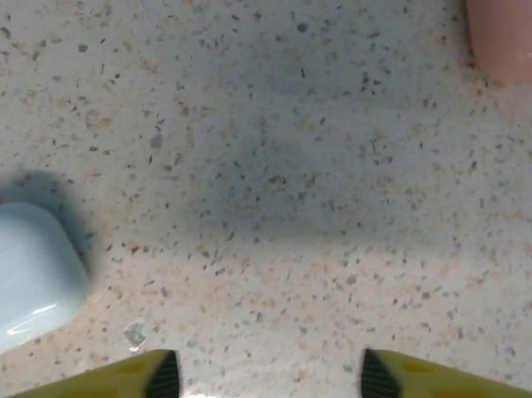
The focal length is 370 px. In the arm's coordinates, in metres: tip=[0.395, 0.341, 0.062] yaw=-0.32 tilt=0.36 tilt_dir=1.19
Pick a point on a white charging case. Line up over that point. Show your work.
White charging case: pixel (23, 273)
Going straight down, the gripper lands at: (267, 311)
Gap right in the image ≈ -0.077 m
Gap up in the image ≈ 0.020 m
Image right, in the arm's axes = (cos(yaw), sin(yaw)) = (cos(-0.32), sin(-0.32)) = (0.949, -0.315)
Image up, in the arm's axes = (-sin(yaw), cos(yaw)) = (0.315, 0.949)
Move = gap right · image right + gap up · image up = -0.077 · (0.949, -0.315) + 0.020 · (0.315, 0.949) = (-0.067, 0.043) m
Goal = tip + move = (0.395, 0.341) + (-0.067, 0.043) = (0.328, 0.384) m
Distance to move = √((-0.067)² + 0.043²) = 0.080 m
Lined up to begin with (within 0.02 m)? 0.080 ≥ 0.02, so no
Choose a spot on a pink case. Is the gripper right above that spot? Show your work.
Pink case: pixel (517, 35)
Going straight down, the gripper lands at: (267, 311)
Gap right in the image ≈ 0.074 m
Gap up in the image ≈ 0.089 m
Image right, in the arm's axes = (cos(yaw), sin(yaw)) = (cos(-0.32), sin(-0.32)) = (0.949, -0.315)
Image up, in the arm's axes = (-sin(yaw), cos(yaw)) = (0.315, 0.949)
Move = gap right · image right + gap up · image up = 0.074 · (0.949, -0.315) + 0.089 · (0.315, 0.949) = (0.098, 0.061) m
Goal = tip + move = (0.395, 0.341) + (0.098, 0.061) = (0.493, 0.402) m
Distance to move = √(0.098² + 0.061²) = 0.115 m
Lined up (within 0.02 m)? 0.115 ≥ 0.02, so no
